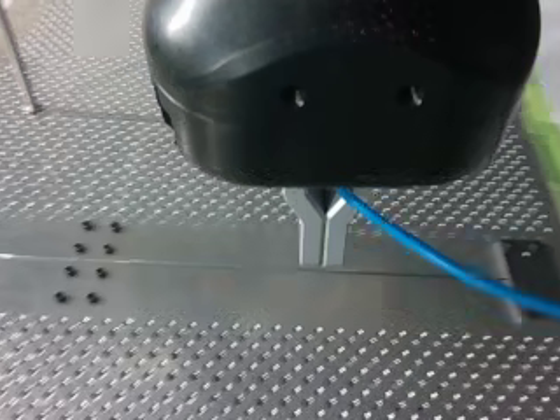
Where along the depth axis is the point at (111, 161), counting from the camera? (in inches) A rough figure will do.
about 25 inches

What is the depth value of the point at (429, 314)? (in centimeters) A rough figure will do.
about 52 centimeters

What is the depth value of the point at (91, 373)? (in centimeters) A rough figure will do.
about 46 centimeters

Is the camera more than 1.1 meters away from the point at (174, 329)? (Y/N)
N

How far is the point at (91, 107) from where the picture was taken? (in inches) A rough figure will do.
about 28 inches

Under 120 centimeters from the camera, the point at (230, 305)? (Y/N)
Y

